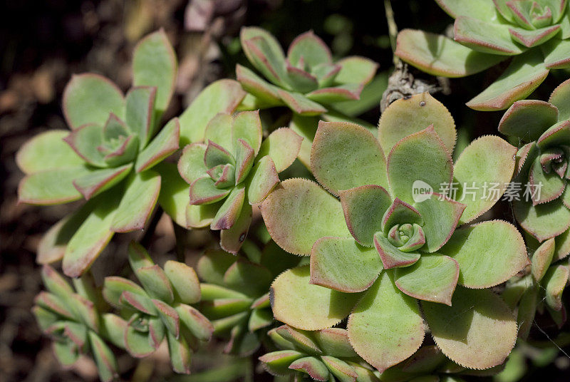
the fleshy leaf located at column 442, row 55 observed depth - 14.5 inches
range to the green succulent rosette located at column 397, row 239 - 13.1 inches
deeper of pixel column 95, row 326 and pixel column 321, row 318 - pixel column 95, row 326
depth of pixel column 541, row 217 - 13.2 inches
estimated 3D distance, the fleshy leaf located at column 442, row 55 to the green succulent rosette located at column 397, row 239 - 3.6 inches
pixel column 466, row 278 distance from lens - 12.5 inches
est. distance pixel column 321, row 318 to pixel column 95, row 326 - 4.6 inches
